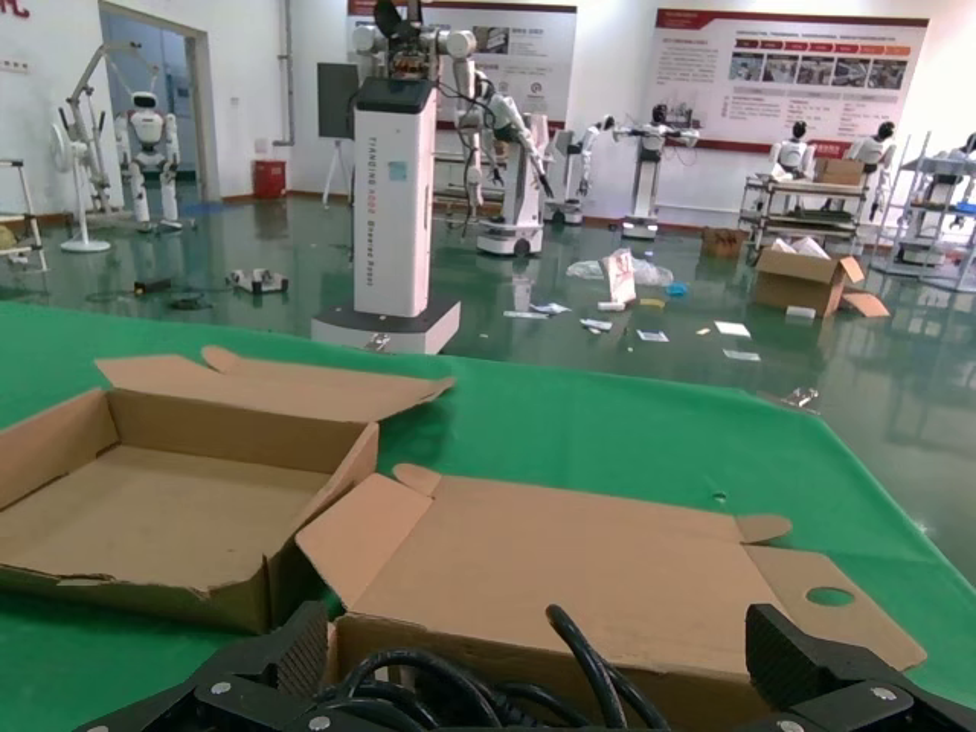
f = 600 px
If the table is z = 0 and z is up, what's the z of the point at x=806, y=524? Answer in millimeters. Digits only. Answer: 0
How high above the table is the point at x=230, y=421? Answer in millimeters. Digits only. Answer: 35
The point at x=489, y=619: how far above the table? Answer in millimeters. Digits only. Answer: 48
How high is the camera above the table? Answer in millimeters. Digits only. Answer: 272
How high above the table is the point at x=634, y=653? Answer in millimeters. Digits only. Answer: 48
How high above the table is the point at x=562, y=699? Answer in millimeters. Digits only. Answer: 35
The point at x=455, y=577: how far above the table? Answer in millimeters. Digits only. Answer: 40
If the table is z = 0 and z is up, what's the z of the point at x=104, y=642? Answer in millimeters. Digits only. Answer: 0
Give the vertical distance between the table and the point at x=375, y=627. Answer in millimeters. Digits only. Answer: 50
